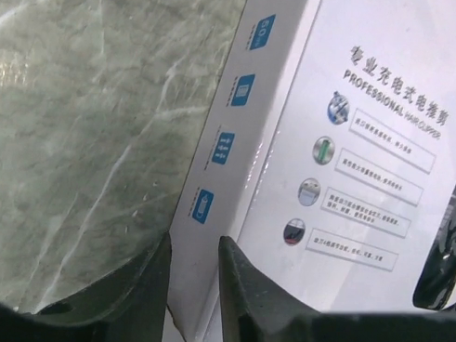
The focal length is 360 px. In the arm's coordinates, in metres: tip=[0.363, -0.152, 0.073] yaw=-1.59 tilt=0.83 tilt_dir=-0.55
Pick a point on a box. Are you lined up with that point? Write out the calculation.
Box: at (349, 158)
Going straight down, the gripper lands at: (146, 214)
Error right in the picture ≈ 0.082 m
Error up in the picture ≈ 0.033 m
Picture right, in the arm's axes = (cos(yaw), sin(yaw)) = (cos(-1.59), sin(-1.59)) = (-0.019, -1.000)
Picture up, in the arm's axes = (-sin(yaw), cos(yaw)) = (1.000, -0.019)
Move = error right × picture right + error up × picture up = 0.082 × (-0.019, -1.000) + 0.033 × (1.000, -0.019) = (0.031, -0.083) m
Goal = tip + move = (0.363, -0.152) + (0.031, -0.083) = (0.394, -0.235) m
Length of the move = √(0.031² + (-0.083)²) = 0.089 m
Lined up (within 0.02 m)? 0.089 ≥ 0.02, so no
